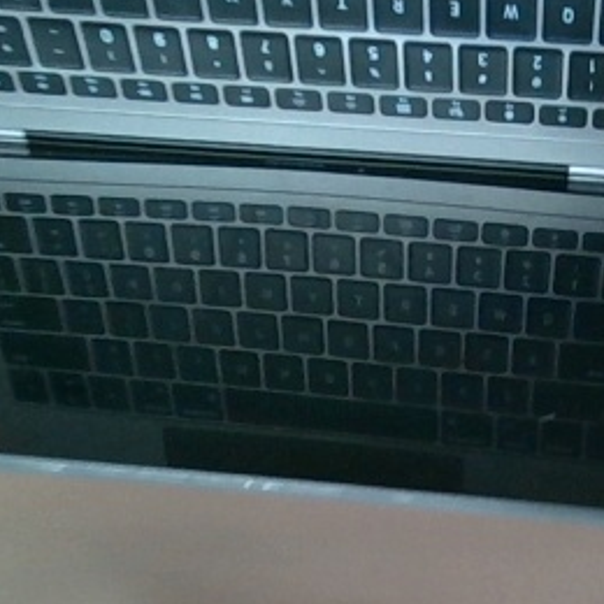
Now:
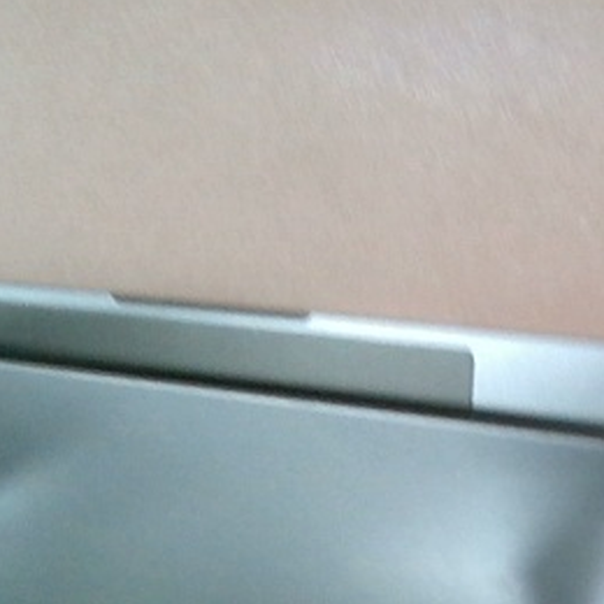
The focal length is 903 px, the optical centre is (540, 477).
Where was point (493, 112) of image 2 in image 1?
out of view
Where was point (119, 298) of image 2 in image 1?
out of view
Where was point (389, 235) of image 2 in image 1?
out of view
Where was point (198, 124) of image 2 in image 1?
out of view
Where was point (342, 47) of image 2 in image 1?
out of view
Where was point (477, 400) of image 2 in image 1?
out of view
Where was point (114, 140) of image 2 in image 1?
out of view
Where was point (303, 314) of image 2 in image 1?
out of view
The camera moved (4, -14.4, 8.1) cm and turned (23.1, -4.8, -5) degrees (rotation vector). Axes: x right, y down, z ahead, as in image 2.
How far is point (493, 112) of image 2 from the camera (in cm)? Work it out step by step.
In image 1: out of view, so can't triangulate
Depth ≈ 20.4 cm
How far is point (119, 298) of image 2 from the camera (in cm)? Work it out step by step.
In image 1: out of view, so can't triangulate
Depth ≈ 22.9 cm
